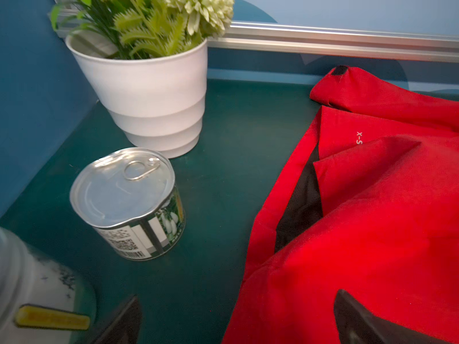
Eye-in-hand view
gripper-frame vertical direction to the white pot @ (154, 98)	up
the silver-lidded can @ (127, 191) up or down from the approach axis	up
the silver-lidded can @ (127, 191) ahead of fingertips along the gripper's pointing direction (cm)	7
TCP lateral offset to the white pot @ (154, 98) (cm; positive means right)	-7
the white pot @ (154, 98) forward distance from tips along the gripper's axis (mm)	129
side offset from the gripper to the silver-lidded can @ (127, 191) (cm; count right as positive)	-8
